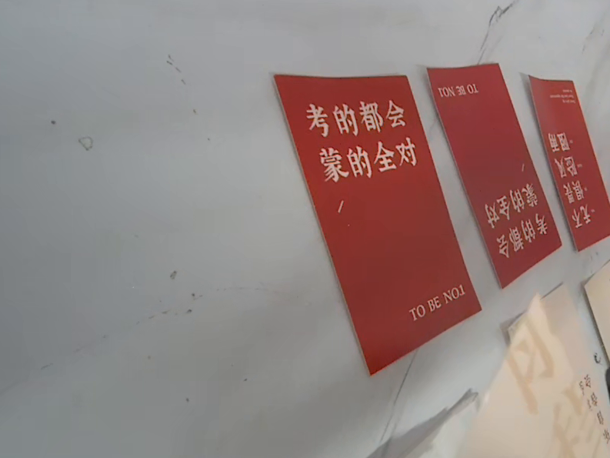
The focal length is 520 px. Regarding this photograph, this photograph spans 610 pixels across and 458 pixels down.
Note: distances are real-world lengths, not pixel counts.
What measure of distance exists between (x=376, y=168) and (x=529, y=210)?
0.477 feet

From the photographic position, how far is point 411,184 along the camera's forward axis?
0.973 ft

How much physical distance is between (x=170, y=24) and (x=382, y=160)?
0.12 metres

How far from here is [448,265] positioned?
0.30 meters

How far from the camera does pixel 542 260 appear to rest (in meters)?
0.35

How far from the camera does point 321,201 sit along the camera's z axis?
0.854ft

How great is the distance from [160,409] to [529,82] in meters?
0.35

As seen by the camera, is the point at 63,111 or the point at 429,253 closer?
the point at 63,111

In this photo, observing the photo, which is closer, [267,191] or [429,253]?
[267,191]

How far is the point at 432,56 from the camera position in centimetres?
33.9

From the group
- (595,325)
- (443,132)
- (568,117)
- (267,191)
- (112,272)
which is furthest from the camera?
(568,117)

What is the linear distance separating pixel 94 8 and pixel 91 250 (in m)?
0.09

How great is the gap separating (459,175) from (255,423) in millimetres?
189

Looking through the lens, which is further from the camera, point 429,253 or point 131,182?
point 429,253

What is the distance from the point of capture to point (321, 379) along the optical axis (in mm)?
236

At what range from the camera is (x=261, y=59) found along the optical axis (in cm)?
26.5

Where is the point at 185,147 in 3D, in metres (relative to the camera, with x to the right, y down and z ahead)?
(-0.044, -0.031, 0.233)

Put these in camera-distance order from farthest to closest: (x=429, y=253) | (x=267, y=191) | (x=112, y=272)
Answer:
(x=429, y=253) → (x=267, y=191) → (x=112, y=272)

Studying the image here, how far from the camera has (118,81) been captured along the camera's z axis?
0.746ft

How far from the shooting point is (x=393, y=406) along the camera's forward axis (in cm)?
25.2

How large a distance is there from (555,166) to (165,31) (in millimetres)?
299

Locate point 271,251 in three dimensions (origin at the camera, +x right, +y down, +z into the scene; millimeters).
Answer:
(-11, 9, 241)

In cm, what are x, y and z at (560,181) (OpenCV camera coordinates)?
(21.0, -3.8, 39.3)
